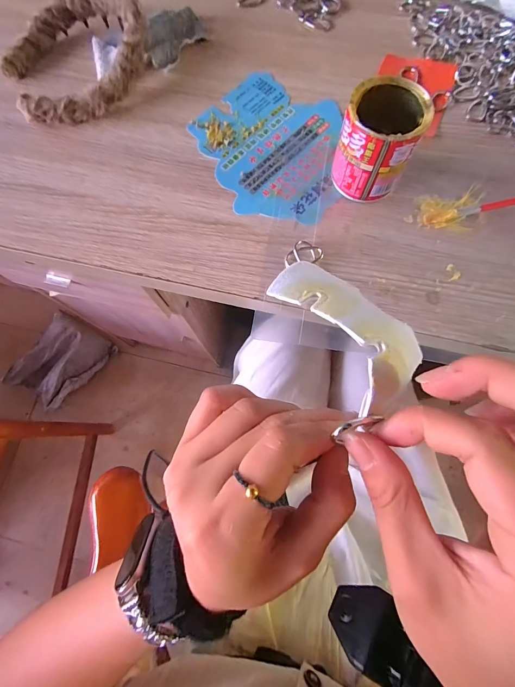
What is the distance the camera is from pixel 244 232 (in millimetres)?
300

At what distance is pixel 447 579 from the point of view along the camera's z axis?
0.105m

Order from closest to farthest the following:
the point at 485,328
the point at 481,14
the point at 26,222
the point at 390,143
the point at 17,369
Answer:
1. the point at 390,143
2. the point at 485,328
3. the point at 26,222
4. the point at 481,14
5. the point at 17,369

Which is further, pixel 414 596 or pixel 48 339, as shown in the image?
pixel 48 339

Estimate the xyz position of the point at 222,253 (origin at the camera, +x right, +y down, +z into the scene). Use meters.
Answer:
(-0.032, -0.084, 0.295)

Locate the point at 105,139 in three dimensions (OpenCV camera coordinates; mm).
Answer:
(-157, -210, 329)

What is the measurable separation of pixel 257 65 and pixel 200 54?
65 millimetres

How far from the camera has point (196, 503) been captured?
12.1cm

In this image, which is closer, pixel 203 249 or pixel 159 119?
pixel 203 249

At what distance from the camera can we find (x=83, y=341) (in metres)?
0.964

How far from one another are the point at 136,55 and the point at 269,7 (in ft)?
0.598

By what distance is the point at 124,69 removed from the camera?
1.027ft

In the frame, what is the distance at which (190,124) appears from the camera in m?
0.328

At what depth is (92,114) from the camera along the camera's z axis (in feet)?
1.069

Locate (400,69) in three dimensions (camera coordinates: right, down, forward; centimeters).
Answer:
(15.4, -29.6, 34.5)

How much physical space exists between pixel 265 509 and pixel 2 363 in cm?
139.5

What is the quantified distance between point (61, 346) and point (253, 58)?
90.5 centimetres

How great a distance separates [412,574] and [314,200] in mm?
293

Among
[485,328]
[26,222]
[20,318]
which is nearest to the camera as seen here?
[485,328]

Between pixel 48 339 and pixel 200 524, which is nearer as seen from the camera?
pixel 200 524

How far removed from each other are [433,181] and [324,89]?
155mm

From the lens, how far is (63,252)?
29.3 centimetres

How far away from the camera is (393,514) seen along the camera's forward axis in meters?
0.115
